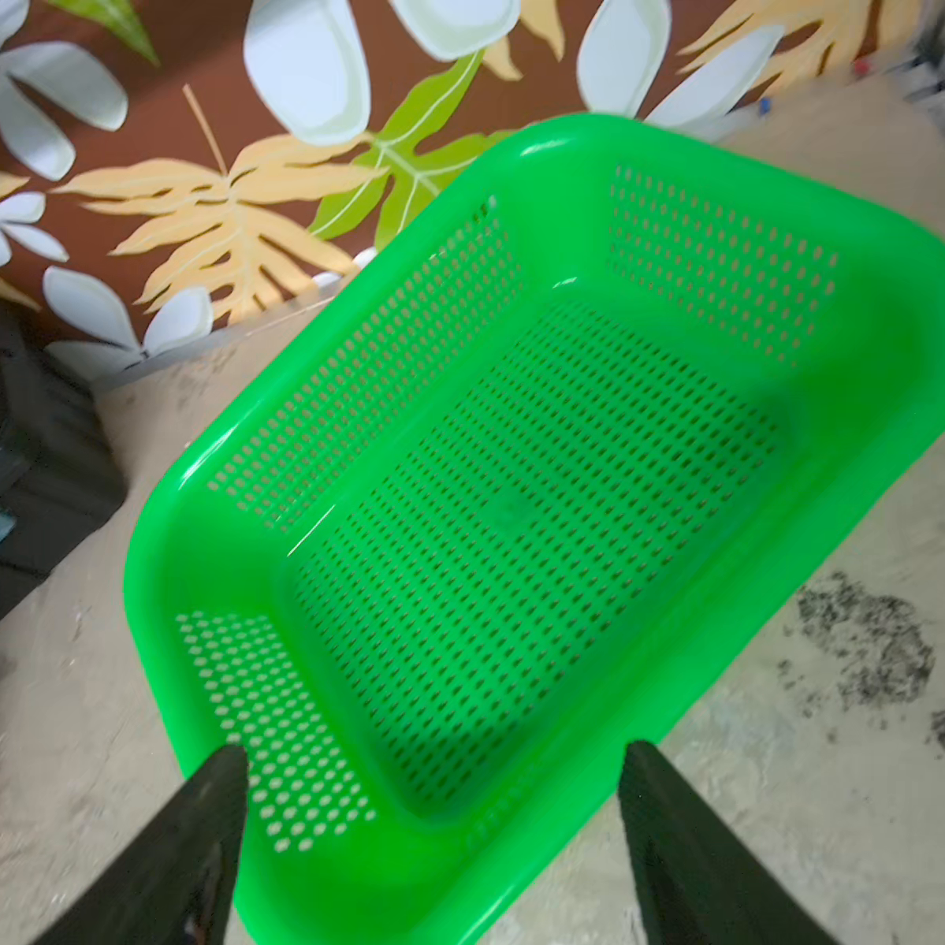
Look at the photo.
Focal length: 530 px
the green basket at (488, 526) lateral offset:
34 mm right
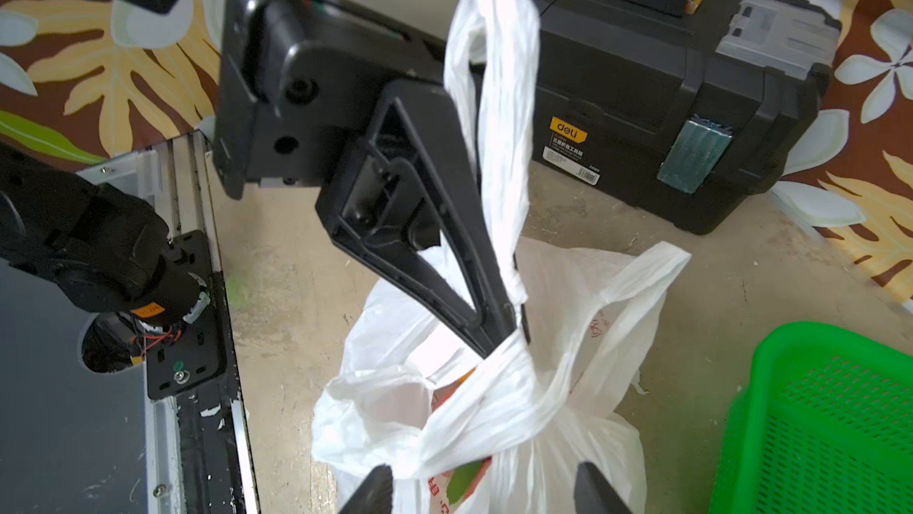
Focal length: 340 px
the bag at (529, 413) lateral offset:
14 mm right
